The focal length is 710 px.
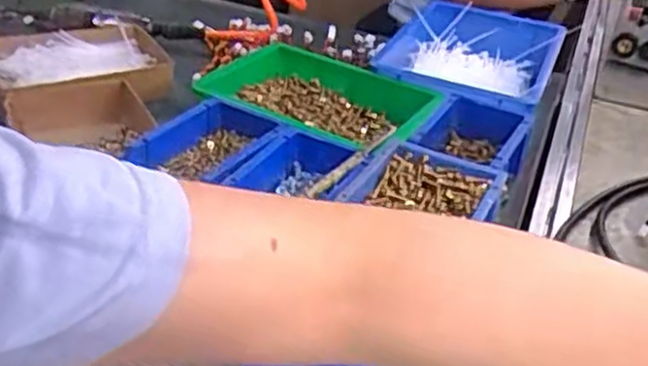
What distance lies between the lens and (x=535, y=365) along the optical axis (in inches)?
10.96

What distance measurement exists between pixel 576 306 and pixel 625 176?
66.9 cm

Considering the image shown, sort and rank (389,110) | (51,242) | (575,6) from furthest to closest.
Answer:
1. (575,6)
2. (389,110)
3. (51,242)

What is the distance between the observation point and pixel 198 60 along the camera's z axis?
1.04m

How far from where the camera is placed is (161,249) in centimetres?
24.8

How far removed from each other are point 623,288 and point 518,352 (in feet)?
0.15

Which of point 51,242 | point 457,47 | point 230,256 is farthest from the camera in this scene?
point 457,47

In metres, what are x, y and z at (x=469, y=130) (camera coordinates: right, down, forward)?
(0.170, -0.061, 0.824)

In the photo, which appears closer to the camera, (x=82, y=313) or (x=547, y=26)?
(x=82, y=313)

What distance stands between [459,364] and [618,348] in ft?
0.20

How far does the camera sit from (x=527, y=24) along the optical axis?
1.04m

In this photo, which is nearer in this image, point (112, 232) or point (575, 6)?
point (112, 232)

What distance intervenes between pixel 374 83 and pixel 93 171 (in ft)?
2.09

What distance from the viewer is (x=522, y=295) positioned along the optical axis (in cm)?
27.2

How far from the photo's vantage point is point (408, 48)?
1.01m

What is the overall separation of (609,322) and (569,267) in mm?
25

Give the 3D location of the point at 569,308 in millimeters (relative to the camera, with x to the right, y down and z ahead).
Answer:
(93, 47, 268)

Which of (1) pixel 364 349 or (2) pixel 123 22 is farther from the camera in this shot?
(2) pixel 123 22

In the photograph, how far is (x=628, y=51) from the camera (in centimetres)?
114.5

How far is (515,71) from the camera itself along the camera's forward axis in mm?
1021

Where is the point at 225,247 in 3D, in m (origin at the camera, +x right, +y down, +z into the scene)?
(-0.038, 0.025, 0.278)

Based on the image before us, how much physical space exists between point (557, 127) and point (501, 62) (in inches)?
4.95

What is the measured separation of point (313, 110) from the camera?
86.5 centimetres
